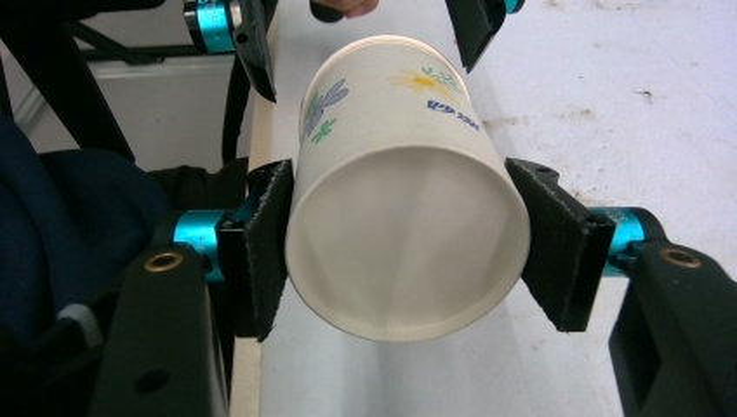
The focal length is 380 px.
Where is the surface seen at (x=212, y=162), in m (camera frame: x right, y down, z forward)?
(-0.442, -0.133, 1.074)

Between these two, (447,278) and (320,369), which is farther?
(320,369)

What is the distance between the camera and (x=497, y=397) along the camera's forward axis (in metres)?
0.154

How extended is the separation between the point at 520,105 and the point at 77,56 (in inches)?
16.53

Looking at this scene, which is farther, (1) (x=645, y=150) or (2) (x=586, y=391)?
(1) (x=645, y=150)

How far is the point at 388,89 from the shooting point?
0.092 m

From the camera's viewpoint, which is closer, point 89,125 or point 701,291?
point 701,291

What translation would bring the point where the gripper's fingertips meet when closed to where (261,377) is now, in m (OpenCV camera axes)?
(-0.055, 0.064, 0.049)

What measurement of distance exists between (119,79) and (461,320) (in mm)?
1585

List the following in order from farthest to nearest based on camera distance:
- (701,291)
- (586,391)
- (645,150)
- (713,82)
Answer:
(713,82), (645,150), (586,391), (701,291)

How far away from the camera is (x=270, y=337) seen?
0.561ft

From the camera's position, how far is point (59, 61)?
1.191ft

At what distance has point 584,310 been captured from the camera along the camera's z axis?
80 mm

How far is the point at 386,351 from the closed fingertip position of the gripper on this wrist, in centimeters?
7.7

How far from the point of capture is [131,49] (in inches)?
52.15

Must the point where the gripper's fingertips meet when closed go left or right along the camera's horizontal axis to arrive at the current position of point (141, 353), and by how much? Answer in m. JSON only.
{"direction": "left", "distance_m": 0.040}

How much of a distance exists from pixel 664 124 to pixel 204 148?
1.103m

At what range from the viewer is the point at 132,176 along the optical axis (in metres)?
0.320

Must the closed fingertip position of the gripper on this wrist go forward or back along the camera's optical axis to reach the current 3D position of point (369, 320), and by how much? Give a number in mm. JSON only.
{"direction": "back", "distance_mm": 21}

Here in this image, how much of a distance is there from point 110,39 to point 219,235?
62.74 inches

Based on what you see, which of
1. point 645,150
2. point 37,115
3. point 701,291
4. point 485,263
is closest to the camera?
point 701,291

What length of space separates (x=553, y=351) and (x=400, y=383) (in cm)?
6.8

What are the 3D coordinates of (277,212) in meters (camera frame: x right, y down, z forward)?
(-0.021, 0.001, 0.088)

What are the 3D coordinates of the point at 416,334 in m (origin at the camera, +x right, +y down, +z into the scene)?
(0.012, 0.031, 0.093)

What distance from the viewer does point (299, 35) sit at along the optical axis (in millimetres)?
310

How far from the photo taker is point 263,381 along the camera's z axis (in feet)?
0.527
